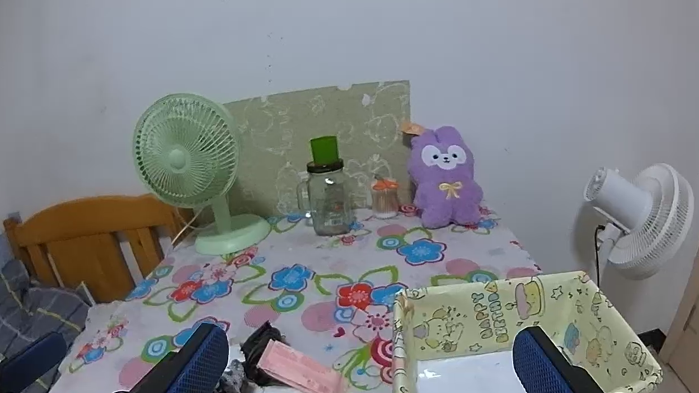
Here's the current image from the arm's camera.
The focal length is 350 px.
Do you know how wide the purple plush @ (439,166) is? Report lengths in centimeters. approximately 11.8 cm
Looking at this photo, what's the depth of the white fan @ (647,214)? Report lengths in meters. approximately 0.588 m
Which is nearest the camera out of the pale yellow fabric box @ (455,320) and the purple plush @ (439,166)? the pale yellow fabric box
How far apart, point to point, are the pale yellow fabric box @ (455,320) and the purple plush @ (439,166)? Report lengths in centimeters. approximately 40.8 cm
